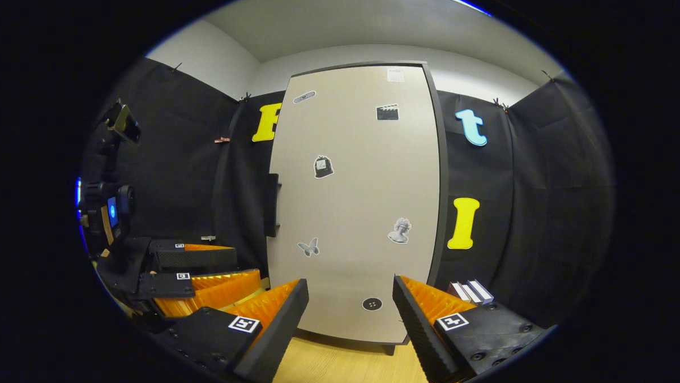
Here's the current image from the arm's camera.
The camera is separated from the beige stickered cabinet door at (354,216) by 33.9 cm.
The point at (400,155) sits 31.7 cm from the camera.
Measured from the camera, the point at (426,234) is 28.8 cm away.
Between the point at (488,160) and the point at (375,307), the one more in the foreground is the point at (375,307).
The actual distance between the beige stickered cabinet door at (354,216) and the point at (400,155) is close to 15.6 cm.
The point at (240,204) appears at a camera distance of 108.2 cm.
